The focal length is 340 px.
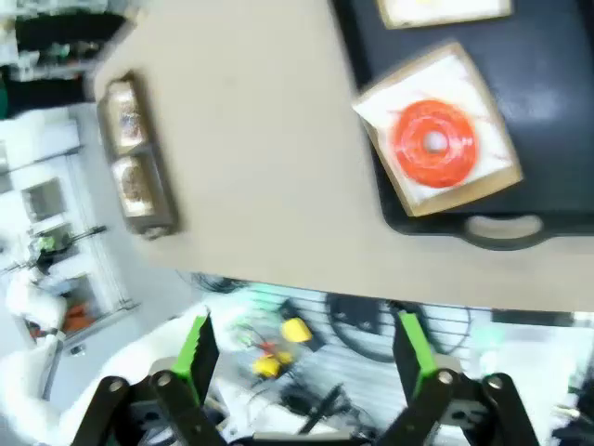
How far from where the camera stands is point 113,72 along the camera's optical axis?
2.258ft

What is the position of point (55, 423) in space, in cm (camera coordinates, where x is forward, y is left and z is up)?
(55.3, 59.0, -46.1)

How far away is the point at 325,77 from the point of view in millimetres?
390

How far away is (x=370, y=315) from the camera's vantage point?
26.25 inches

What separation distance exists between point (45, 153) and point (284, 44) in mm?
3930

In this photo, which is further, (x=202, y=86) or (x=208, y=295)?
(x=208, y=295)

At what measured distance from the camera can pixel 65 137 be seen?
10.364ft

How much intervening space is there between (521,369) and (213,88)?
2.273 feet

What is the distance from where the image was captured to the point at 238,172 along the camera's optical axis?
1.792ft

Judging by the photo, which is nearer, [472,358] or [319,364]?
[472,358]

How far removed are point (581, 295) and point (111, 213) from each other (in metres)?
3.700

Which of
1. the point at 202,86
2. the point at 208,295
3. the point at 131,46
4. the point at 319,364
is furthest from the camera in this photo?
the point at 208,295

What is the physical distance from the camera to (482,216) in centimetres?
33.9

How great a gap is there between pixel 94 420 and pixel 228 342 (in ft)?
2.975

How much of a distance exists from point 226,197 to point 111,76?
493 mm

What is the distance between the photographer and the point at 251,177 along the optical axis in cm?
53.4

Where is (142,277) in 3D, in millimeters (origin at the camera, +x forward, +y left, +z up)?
(3175, 1630, -480)

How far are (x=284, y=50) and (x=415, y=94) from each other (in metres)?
0.198

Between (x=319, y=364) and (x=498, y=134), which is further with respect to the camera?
(x=319, y=364)

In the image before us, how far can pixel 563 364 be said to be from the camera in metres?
0.388

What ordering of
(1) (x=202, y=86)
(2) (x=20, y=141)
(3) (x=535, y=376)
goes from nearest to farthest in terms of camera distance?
(3) (x=535, y=376) → (1) (x=202, y=86) → (2) (x=20, y=141)

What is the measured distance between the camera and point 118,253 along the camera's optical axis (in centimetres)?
342.7

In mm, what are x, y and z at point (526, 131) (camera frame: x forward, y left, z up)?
(276, -227, 100)
